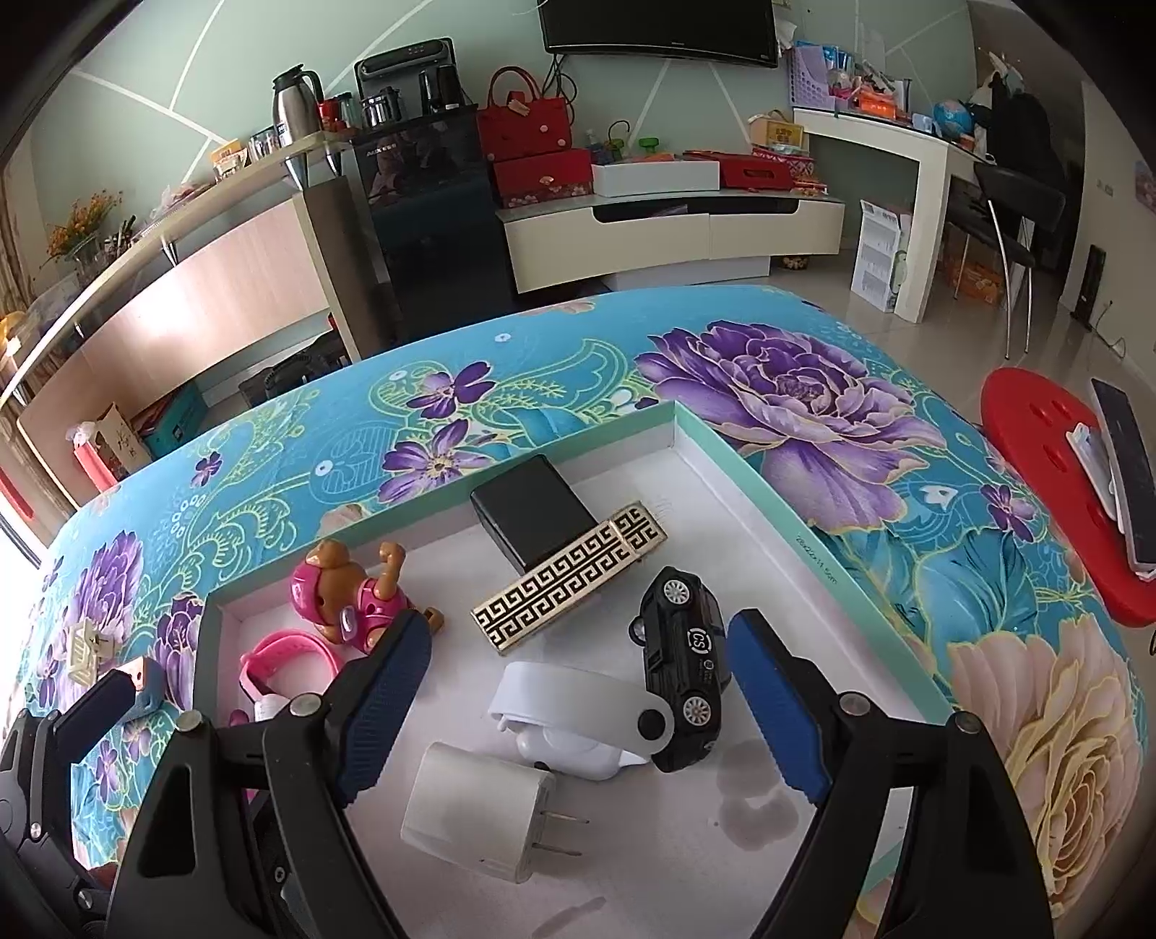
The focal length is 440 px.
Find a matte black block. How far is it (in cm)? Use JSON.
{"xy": [532, 515], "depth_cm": 19.3}
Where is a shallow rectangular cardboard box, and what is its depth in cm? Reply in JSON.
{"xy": [711, 447], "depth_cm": 21.4}
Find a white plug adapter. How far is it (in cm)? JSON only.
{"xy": [474, 813], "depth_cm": 11.1}
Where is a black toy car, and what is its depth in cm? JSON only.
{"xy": [684, 667], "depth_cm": 13.3}
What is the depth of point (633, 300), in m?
0.37
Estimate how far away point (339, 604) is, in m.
0.17
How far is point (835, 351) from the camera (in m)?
0.30
